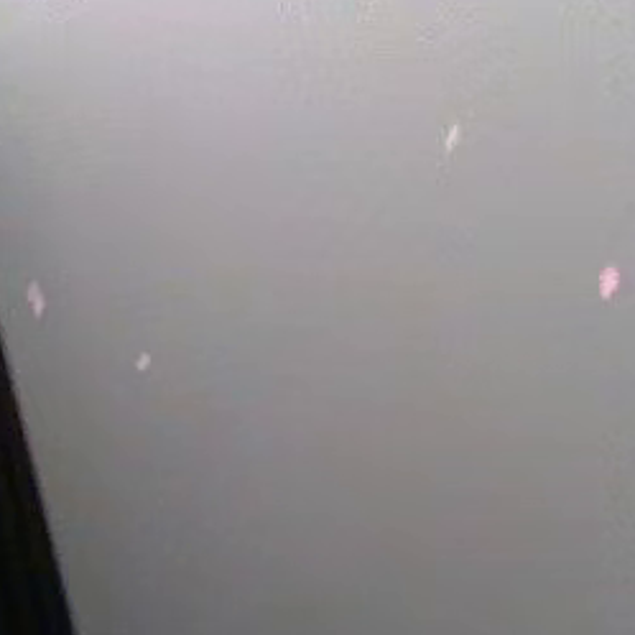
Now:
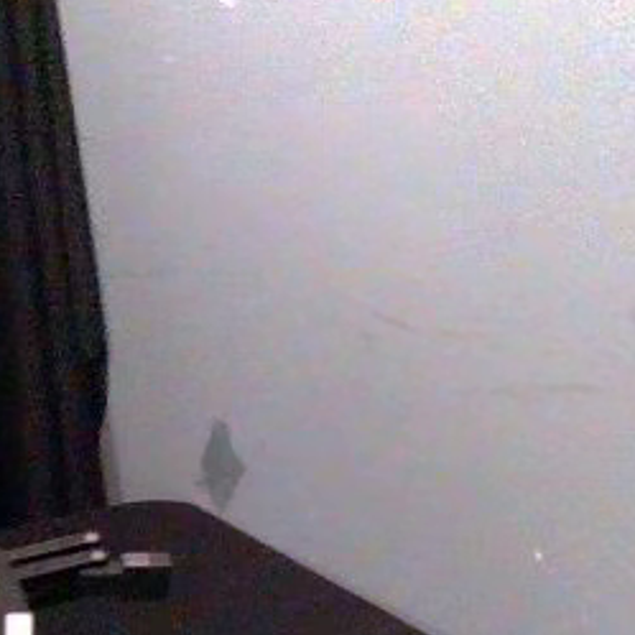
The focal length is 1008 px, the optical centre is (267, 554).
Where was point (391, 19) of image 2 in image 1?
[271, 379]
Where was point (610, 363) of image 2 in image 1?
out of view
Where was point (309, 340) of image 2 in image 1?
[246, 630]
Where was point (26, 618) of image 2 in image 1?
out of view
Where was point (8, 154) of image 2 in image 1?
out of view
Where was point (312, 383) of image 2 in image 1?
out of view
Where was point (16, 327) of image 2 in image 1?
out of view
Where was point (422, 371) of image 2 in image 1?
out of view
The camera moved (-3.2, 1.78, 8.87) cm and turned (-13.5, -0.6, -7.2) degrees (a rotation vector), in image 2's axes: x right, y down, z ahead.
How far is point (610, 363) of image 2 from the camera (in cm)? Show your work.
In image 1: out of view, so can't triangulate
Depth by eye ≈ 45.8 cm
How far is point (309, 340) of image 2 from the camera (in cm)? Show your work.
In image 1: (246, 630)
Lens distortion: small
Without the rotation = (246, 630) rotated by (13.5, 0.6, 7.2) degrees = (262, 389)
Disparity in y = 389 - 340 = 49 px
Pixels from centre = 389 - 554 = -165 px
Depth = (focal length × move down - pixels from centre × move ahead) / disparity = (1008 × 1.78 - (-165) × 8.87) / 49 = (1794.24 - (-1463.55)) / 49 = 3257.79 / 49 = 66.5 cm
